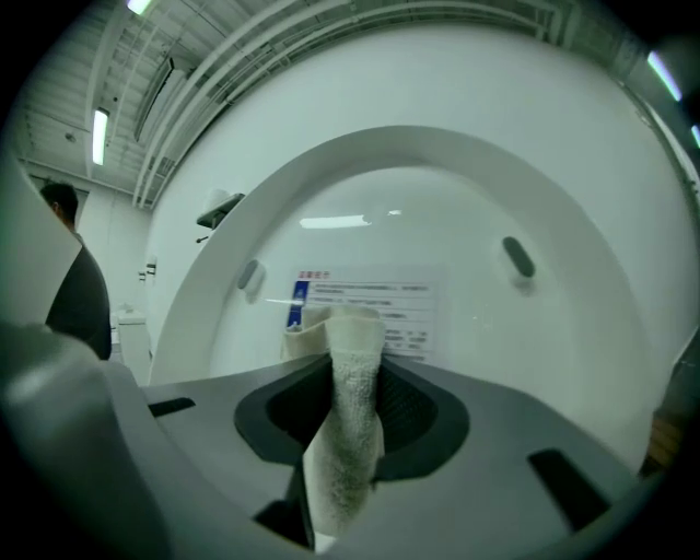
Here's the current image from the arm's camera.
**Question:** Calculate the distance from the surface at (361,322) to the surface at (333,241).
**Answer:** 10.0 centimetres

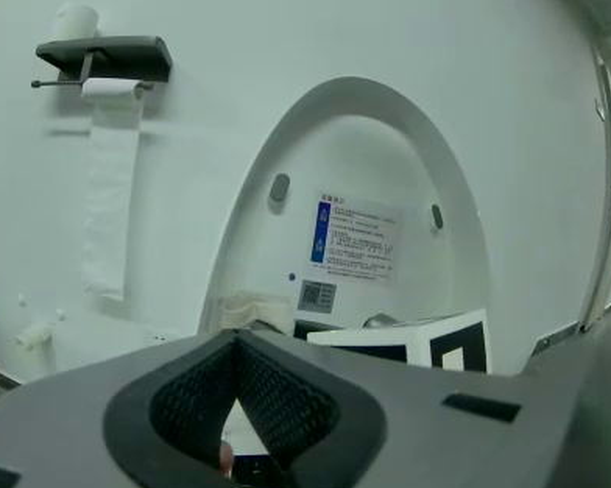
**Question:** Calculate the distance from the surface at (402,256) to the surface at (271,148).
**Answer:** 24.7 centimetres

